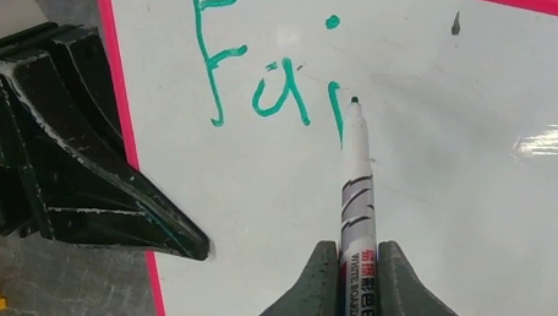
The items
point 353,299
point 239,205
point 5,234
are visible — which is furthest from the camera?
point 5,234

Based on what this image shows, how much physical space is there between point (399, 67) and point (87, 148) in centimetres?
15.4

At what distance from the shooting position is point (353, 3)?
17.9cm

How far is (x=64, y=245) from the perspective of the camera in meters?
0.447

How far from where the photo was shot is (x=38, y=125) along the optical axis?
0.844 feet

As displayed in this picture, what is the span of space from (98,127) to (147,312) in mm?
193

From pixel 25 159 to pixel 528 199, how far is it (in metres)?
0.223

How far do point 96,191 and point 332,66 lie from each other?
14.2 centimetres

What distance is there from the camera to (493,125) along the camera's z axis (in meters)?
0.178

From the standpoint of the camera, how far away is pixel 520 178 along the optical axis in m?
0.184

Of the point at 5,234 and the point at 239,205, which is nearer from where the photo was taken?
the point at 239,205

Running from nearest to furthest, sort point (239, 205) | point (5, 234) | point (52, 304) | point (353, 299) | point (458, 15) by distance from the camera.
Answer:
point (353, 299) < point (458, 15) < point (239, 205) < point (5, 234) < point (52, 304)

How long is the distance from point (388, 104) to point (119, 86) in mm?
122

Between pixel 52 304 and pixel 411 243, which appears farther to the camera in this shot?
pixel 52 304

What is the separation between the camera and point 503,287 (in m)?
0.216

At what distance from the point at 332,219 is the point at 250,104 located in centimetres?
6.2

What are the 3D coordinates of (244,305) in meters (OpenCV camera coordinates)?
(-0.019, 0.083, 0.298)

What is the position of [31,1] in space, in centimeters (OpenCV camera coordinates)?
(-11.3, -7.2, 27.2)

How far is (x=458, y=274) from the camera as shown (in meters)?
0.224

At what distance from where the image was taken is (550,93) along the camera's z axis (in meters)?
0.163

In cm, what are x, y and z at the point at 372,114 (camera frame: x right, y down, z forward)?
(3.5, -1.6, 19.7)

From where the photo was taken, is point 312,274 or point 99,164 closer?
point 312,274

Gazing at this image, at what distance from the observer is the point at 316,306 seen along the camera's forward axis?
96mm
